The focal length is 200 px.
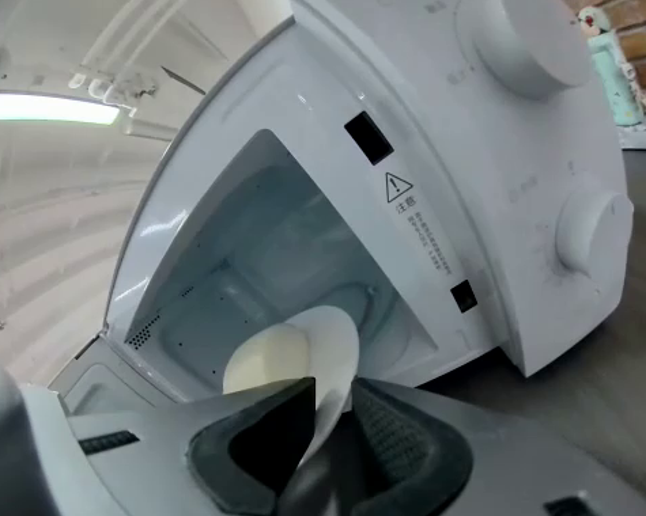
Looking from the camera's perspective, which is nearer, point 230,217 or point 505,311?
point 505,311

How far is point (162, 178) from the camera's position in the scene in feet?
0.327

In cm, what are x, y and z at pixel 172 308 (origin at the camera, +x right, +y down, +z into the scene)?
(-22.2, 7.0, 25.8)

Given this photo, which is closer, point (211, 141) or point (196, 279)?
point (211, 141)

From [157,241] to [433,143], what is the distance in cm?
16.0

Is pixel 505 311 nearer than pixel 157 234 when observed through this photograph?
Yes

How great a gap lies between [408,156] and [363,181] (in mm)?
22

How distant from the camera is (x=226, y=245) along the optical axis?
0.340m

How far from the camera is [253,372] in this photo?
126 millimetres

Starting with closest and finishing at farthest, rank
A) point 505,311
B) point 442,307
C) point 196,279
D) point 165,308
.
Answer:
point 505,311 < point 442,307 < point 165,308 < point 196,279

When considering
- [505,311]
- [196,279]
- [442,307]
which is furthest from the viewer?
[196,279]

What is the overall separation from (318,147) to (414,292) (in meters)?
0.090

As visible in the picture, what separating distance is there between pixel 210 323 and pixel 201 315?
0.062 feet

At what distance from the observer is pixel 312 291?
0.403 metres

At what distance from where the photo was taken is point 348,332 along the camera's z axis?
0.392 ft

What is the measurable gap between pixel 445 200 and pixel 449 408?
0.276ft

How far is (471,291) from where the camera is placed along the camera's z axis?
0.102 m

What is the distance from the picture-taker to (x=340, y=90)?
0.075 meters

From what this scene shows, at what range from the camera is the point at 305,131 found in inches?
3.32

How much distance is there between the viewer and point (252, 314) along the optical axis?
394mm

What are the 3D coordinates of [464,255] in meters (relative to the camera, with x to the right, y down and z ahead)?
(0.072, -0.002, 0.092)

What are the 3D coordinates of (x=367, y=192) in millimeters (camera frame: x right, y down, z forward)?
(20, -31, 91)

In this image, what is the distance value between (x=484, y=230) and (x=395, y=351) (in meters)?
0.128
